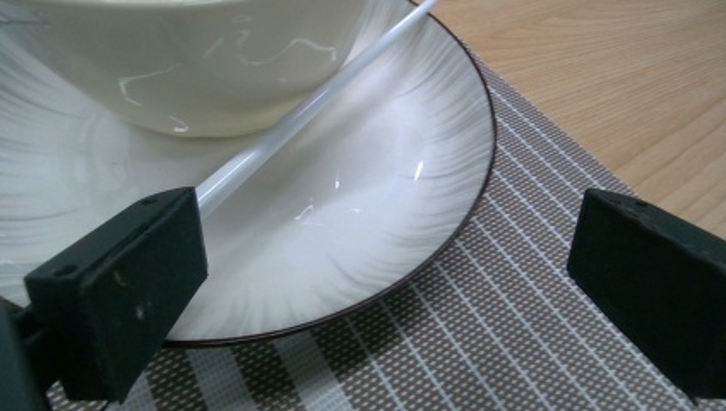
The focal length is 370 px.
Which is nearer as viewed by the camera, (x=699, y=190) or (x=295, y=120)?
(x=295, y=120)

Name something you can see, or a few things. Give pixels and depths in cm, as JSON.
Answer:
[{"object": "white plate", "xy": [368, 197], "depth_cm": 13.8}, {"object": "striped woven placemat", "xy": [478, 341], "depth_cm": 12.0}, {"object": "thin white stick", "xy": [291, 129], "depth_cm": 14.3}, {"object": "cream bowl", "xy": [197, 59], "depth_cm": 8.9}]

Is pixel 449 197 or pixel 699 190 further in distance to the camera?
pixel 699 190

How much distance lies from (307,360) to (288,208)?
52 millimetres

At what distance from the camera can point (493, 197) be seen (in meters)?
0.154

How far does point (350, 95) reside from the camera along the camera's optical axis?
0.550 feet

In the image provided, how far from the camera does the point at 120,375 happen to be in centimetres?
5.8

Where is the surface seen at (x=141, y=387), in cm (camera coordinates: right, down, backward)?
(-6.2, 5.1, -10.3)

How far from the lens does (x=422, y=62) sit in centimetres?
16.7

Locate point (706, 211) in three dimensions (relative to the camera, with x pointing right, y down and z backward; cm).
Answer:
(15.2, 0.3, -16.4)

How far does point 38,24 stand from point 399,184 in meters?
0.109

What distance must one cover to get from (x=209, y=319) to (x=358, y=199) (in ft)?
0.211

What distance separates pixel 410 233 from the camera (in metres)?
0.121

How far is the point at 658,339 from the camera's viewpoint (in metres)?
0.069

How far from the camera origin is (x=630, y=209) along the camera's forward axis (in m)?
0.076

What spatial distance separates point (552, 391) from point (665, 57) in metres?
0.232

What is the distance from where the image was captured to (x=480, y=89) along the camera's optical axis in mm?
142

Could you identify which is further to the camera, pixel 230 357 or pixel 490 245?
pixel 490 245
